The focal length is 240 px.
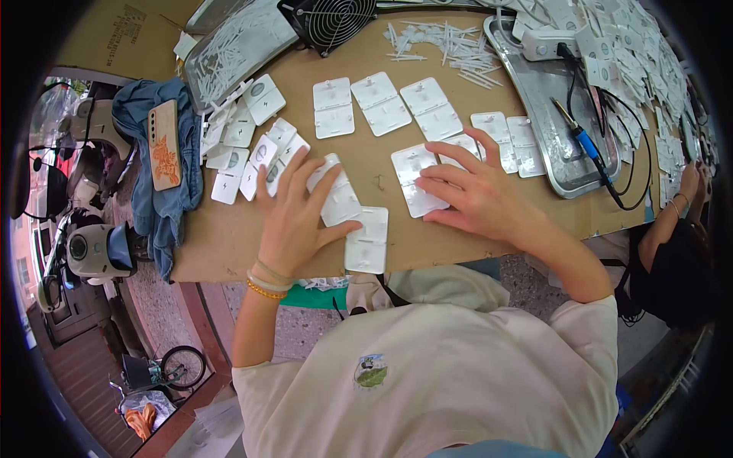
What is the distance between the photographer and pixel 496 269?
1.486 feet

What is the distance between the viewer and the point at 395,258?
1.009 feet

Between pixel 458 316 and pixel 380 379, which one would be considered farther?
pixel 458 316

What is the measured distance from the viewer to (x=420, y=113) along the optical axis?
270 mm

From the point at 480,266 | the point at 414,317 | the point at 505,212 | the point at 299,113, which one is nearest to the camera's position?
the point at 505,212

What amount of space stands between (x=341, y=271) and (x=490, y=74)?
1.180 feet

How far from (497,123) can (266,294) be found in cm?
37.6

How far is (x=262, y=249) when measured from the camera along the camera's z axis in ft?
0.867

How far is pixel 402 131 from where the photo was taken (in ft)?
0.921

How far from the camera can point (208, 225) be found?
0.334 meters

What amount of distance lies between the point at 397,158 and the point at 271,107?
7.51 inches

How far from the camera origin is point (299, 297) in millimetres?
1037

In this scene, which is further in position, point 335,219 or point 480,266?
point 480,266

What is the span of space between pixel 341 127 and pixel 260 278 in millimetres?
219

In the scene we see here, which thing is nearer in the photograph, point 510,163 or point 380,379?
point 380,379

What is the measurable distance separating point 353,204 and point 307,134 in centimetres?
11.7

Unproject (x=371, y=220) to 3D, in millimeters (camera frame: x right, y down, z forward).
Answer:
(3, -14, 298)

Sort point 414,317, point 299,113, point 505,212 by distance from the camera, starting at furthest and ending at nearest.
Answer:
1. point 414,317
2. point 299,113
3. point 505,212

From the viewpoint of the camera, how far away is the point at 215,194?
0.302m

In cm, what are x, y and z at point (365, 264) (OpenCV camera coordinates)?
(-0.6, 4.4, 30.9)

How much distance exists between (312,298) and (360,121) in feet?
3.041

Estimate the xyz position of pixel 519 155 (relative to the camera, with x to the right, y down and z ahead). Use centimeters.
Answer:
(20.5, -10.3, 26.1)

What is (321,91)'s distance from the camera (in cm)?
28.0
